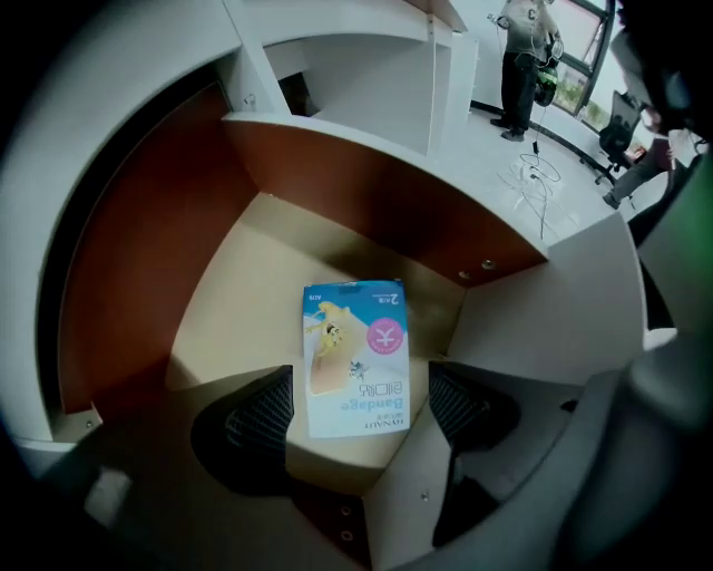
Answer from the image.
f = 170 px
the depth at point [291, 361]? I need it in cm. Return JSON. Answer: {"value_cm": 16.2}
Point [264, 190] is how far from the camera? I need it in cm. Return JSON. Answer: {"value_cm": 18.4}
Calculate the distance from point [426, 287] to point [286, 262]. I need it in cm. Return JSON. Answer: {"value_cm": 16.3}
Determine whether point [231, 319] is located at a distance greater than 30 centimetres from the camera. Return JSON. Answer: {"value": false}
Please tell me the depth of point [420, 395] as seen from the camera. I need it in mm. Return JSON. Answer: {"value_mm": 167}
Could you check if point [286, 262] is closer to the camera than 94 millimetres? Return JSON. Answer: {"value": false}
